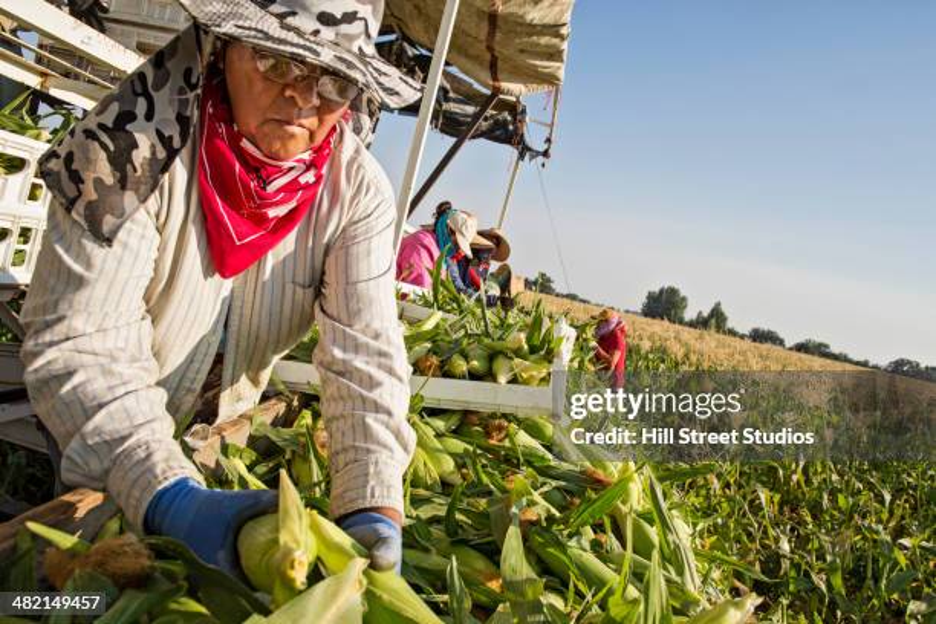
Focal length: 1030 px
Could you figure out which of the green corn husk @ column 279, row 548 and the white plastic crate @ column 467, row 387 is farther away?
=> the white plastic crate
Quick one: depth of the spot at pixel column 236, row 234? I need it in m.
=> 1.524 metres
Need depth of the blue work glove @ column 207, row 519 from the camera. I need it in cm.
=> 115.4 centimetres
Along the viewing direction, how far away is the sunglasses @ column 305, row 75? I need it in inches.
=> 55.9 inches
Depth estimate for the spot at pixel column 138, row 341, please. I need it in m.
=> 1.393 metres
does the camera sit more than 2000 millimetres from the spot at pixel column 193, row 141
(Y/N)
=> N
